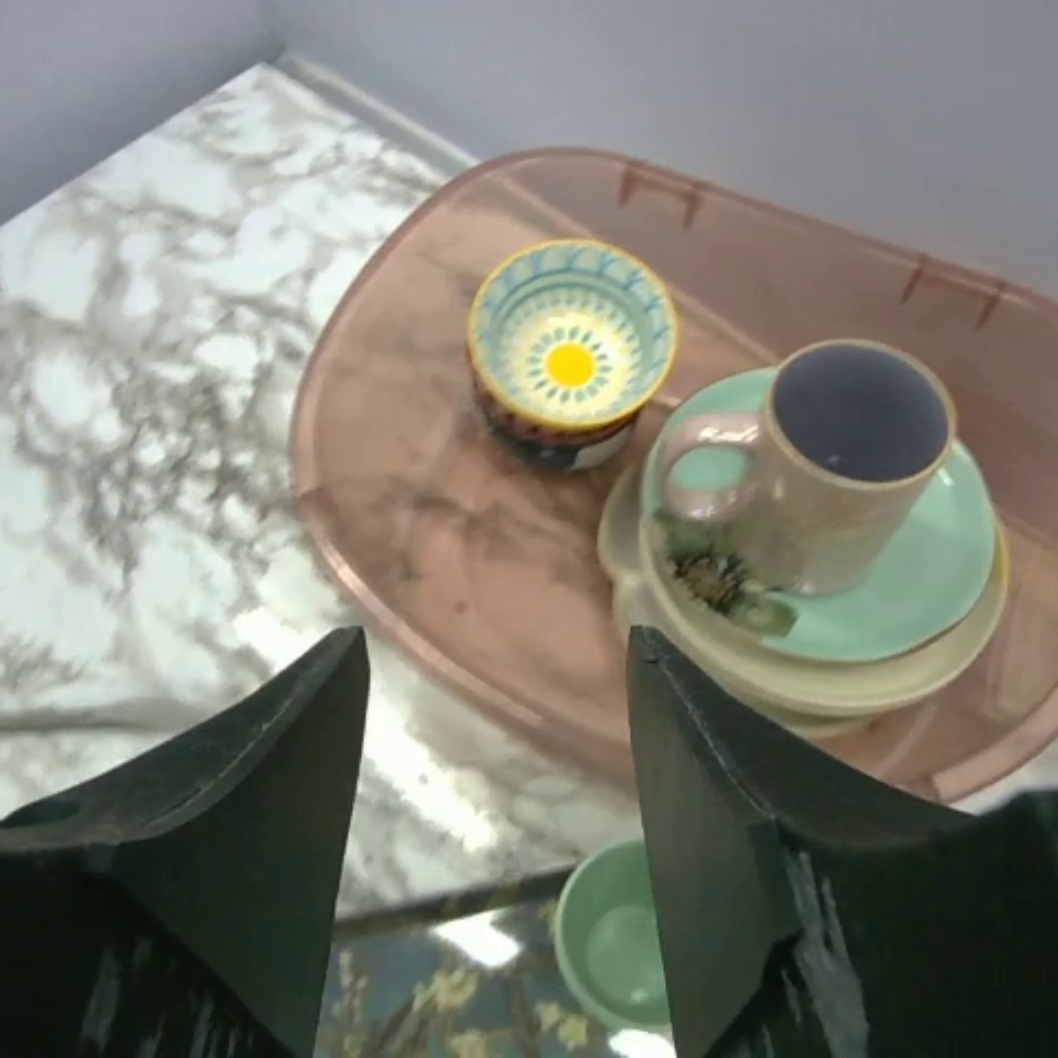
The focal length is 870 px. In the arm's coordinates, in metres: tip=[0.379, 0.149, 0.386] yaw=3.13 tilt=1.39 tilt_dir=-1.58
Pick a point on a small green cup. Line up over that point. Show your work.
Small green cup: at (605, 920)
Going straight down, the gripper lands at: (532, 908)
Offset right in the image ≈ 0.036 m
Offset up in the image ≈ -0.010 m
Image right, in the arm's axes = (cos(yaw), sin(yaw)) = (cos(3.13), sin(3.13)) = (-1.000, 0.012)
Image up, in the arm's axes = (-sin(yaw), cos(yaw)) = (-0.012, -1.000)
Move = offset right × image right + offset up × image up = 0.036 × (-1.000, 0.012) + (-0.010) × (-0.012, -1.000) = (-0.036, 0.010) m
Target = tip + move = (0.379, 0.149) + (-0.036, 0.010) = (0.343, 0.159) m
Length of the move = √((-0.036)² + 0.010²) = 0.037 m
Lined up before the move (within 0.02 m)? 0.037 ≥ 0.02, so no
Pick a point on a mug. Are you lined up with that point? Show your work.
Mug: at (849, 435)
Going straight down, the gripper lands at: (532, 908)
Offset right in the image ≈ 0.153 m
Offset up in the image ≈ 0.183 m
Image right, in the arm's axes = (cos(yaw), sin(yaw)) = (cos(3.13), sin(3.13)) = (-1.000, 0.012)
Image up, in the arm's axes = (-sin(yaw), cos(yaw)) = (-0.012, -1.000)
Move = offset right × image right + offset up × image up = 0.153 × (-1.000, 0.012) + 0.183 × (-0.012, -1.000) = (-0.155, -0.181) m
Target = tip + move = (0.379, 0.149) + (-0.155, -0.181) = (0.224, -0.032) m
Length of the move = √((-0.155)² + (-0.181)²) = 0.238 m
Lined up (within 0.02 m)? 0.238 ≥ 0.02, so no
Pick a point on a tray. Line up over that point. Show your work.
Tray: at (463, 549)
Going straight down, the gripper lands at: (532, 908)
Offset right in the image ≈ -0.043 m
Offset up in the image ≈ 0.222 m
Image right, in the arm's axes = (cos(yaw), sin(yaw)) = (cos(3.13), sin(3.13)) = (-1.000, 0.012)
Image up, in the arm's axes = (-sin(yaw), cos(yaw)) = (-0.012, -1.000)
Move = offset right × image right + offset up × image up = -0.043 × (-1.000, 0.012) + 0.222 × (-0.012, -1.000) = (0.040, -0.223) m
Target = tip + move = (0.379, 0.149) + (0.040, -0.223) = (0.419, -0.074) m
Length of the move = √(0.040² + (-0.223)²) = 0.227 m
Lined up before the move (within 0.02 m)? 0.227 ≥ 0.02, so no
